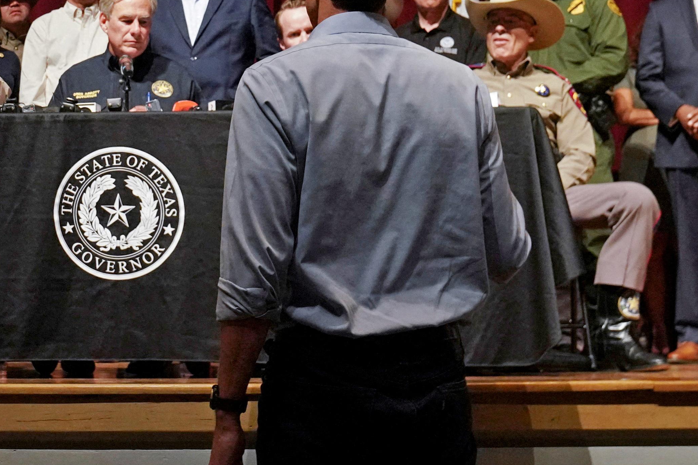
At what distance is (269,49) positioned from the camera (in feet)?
15.6

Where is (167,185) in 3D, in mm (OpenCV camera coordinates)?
(-446, -115, 2861)

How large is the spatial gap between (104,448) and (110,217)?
62cm

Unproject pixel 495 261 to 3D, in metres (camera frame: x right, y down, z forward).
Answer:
(0.24, 0.05, 1.97)

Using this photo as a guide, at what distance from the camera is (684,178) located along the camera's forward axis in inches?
177

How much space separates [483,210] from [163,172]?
1162 mm

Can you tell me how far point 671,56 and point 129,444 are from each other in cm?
295

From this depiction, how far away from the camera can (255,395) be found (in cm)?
250

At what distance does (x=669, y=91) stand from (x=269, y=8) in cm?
174

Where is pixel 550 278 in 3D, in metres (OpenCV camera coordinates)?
(0.49, 0.11, 2.90)

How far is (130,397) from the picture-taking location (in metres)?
2.52

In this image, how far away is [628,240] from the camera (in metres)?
3.76

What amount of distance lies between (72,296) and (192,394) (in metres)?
0.53

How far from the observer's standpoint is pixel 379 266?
1775mm

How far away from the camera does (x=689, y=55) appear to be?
4.60 metres

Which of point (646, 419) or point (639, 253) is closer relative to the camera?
point (646, 419)

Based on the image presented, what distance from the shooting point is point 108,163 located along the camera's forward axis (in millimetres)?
2874

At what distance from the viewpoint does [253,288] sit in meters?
1.74

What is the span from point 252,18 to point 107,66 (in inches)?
37.5

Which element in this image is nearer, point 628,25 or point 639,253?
point 639,253

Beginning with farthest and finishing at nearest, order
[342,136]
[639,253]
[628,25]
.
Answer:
[628,25], [639,253], [342,136]

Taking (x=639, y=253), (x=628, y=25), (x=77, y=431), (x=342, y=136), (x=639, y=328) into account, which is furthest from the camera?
(x=628, y=25)
